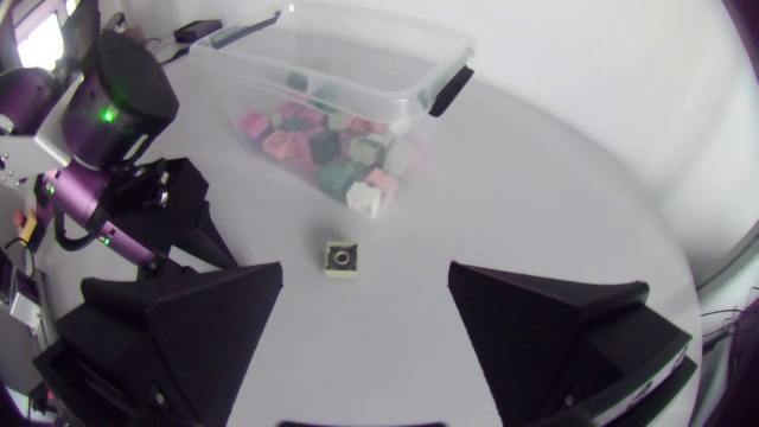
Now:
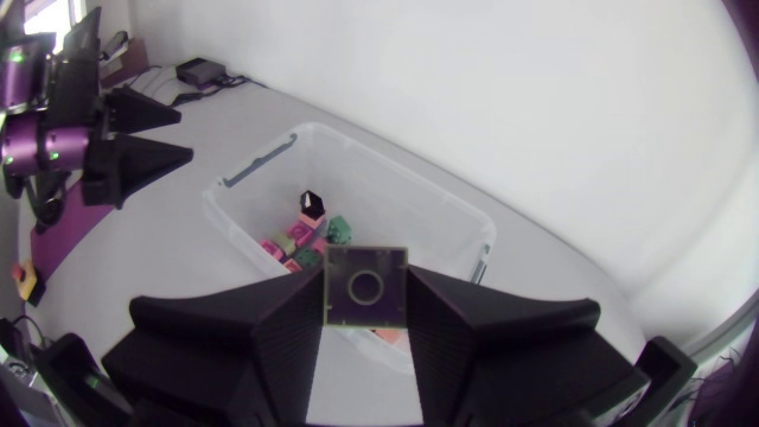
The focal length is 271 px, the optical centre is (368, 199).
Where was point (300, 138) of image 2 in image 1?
[284, 17]
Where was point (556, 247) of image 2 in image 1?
[567, 135]
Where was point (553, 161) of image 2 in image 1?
[544, 42]
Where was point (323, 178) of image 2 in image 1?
[308, 52]
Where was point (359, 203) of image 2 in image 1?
[344, 64]
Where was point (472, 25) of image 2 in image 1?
out of view
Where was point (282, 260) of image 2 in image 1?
[269, 130]
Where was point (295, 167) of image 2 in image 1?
[281, 43]
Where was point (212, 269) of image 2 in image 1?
[201, 157]
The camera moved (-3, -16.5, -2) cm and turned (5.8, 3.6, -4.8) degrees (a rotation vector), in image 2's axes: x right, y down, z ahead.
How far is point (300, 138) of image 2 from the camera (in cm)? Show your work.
Same point in image 1: (284, 17)
Lens distortion: too large to triangulate
Depth by eye ≈ 35.1 cm
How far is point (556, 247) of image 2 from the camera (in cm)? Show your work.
Same point in image 1: (567, 135)
Lens distortion: too large to triangulate
Depth by eye ≈ 50.5 cm
